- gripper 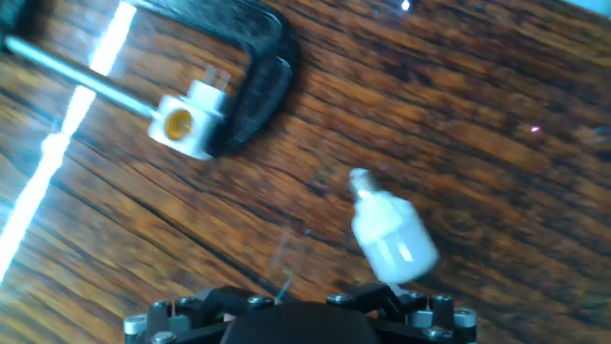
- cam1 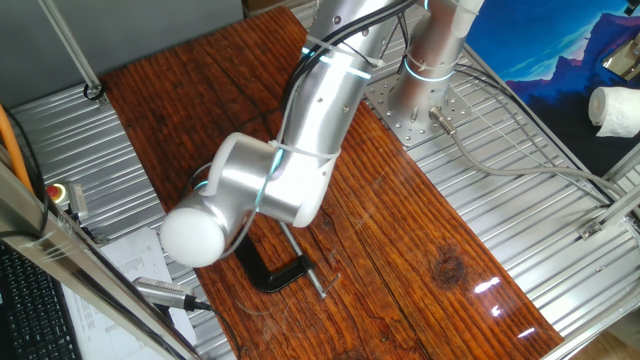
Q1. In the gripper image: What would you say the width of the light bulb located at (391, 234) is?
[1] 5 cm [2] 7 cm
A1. 1

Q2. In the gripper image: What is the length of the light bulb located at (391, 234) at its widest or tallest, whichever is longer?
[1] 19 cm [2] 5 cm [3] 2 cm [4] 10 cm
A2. 4

